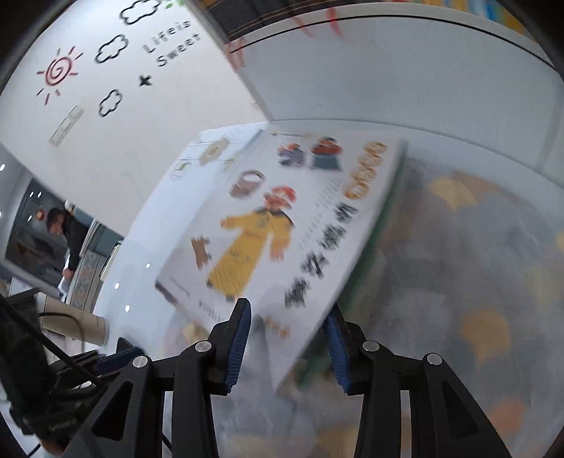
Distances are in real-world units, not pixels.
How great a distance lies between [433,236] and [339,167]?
0.343 feet

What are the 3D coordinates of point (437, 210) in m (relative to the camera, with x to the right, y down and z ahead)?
(0.148, -0.036, 0.169)

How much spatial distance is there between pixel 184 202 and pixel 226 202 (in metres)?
0.21

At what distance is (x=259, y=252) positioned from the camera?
0.508 ft

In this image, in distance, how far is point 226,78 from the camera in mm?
1133

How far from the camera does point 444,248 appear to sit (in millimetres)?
152

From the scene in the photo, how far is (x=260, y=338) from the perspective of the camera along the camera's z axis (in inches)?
4.87

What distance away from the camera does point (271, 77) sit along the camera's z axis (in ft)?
0.88

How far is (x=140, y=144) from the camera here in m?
0.94

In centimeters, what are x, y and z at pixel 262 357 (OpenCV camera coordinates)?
(-1.3, 6.5, 11.7)

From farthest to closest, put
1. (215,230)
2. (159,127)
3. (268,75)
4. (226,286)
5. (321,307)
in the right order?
(159,127), (268,75), (215,230), (226,286), (321,307)

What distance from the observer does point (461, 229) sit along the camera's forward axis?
0.15 meters

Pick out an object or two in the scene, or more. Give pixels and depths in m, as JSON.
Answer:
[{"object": "top picture book", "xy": [282, 229], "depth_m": 0.156}]

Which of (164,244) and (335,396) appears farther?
(164,244)

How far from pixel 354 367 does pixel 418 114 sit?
1.004ft

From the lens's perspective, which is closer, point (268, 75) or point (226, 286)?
point (226, 286)

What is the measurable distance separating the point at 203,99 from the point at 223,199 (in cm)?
136.1

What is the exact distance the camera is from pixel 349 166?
162 millimetres
